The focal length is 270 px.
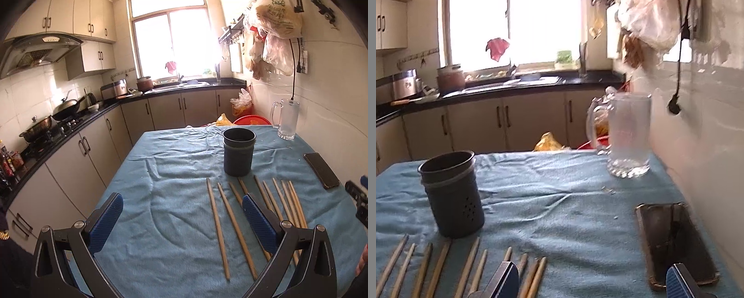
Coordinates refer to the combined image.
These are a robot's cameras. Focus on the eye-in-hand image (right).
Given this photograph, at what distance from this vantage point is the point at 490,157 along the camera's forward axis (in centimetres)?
62.9

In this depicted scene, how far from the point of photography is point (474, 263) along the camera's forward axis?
29.1cm

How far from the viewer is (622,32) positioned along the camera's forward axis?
95.0cm

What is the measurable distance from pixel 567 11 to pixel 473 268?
2.061m

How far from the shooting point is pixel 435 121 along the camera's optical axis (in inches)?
62.23

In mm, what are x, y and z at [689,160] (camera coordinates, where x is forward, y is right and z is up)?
(638, 333, -21)

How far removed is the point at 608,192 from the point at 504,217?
17.5 centimetres

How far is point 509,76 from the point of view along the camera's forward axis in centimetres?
186.2

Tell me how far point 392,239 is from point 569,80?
1435 millimetres

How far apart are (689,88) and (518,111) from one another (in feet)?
3.613

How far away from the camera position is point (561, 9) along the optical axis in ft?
6.314

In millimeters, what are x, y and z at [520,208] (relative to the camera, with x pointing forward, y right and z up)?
(405, -62, -91)

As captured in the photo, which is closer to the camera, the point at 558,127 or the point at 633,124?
the point at 633,124

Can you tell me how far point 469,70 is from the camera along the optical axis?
2.117 m

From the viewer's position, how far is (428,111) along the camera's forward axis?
5.108 ft

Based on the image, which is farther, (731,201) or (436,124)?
(436,124)

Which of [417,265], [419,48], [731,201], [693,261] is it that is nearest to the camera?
[693,261]
